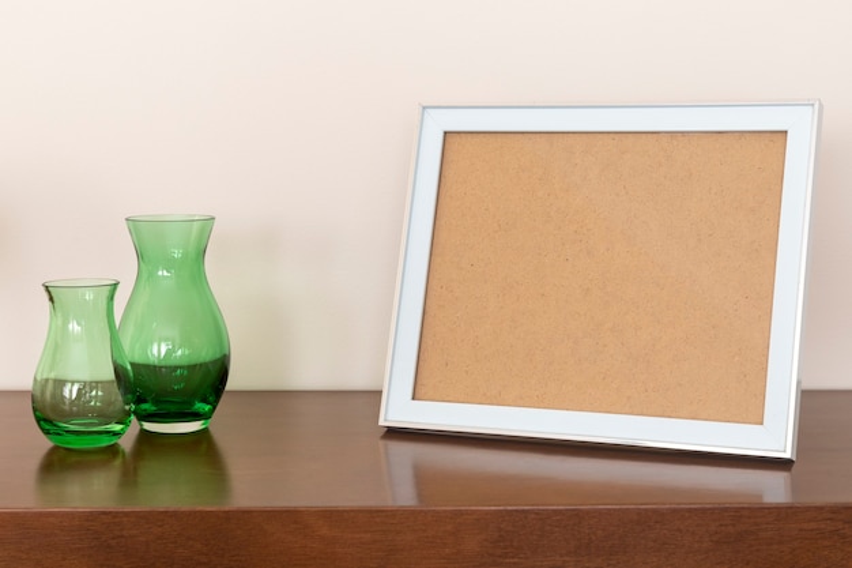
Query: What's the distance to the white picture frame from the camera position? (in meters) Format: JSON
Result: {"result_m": 1.30}
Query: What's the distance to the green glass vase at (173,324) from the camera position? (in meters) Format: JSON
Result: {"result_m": 1.28}
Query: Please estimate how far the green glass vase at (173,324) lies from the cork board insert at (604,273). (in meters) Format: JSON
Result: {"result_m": 0.32}
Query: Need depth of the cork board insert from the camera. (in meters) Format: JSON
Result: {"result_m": 1.26}
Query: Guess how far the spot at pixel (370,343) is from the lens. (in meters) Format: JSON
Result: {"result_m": 1.43}
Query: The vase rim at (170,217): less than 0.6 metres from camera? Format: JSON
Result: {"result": false}
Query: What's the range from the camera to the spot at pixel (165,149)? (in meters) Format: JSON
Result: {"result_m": 1.41}
